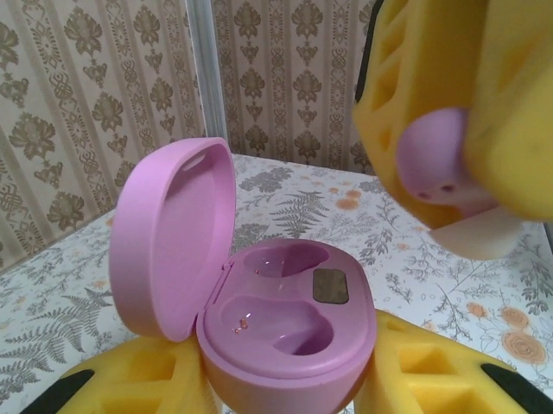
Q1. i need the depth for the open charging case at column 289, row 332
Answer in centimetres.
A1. Its depth is about 7.3 cm.

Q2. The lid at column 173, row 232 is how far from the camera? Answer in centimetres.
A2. It's roughly 7.9 cm from the lens.

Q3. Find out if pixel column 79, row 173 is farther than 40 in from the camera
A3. nope

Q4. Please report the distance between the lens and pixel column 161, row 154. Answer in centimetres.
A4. Looks like 6.4 cm.

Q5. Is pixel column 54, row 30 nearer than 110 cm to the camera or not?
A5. yep

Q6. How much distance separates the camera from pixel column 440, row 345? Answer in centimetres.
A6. That's 6.7 cm.

